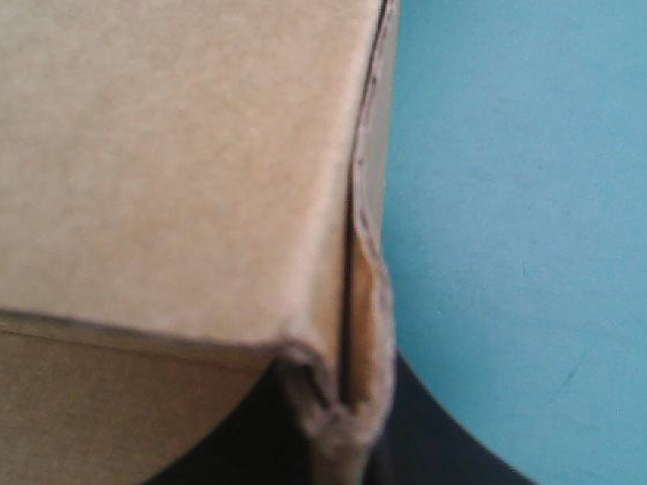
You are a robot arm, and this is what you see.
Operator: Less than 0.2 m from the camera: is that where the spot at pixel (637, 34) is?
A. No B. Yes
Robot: A
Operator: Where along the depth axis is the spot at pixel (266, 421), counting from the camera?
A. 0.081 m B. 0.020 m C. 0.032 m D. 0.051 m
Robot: A
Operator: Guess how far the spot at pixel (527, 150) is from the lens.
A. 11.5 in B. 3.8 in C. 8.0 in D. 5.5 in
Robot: A
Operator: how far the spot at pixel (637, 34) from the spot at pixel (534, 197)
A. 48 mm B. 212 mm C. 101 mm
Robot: C
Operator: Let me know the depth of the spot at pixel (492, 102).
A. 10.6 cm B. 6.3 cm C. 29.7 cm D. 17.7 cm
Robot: C
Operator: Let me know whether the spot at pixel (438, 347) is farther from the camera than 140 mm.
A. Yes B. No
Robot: A
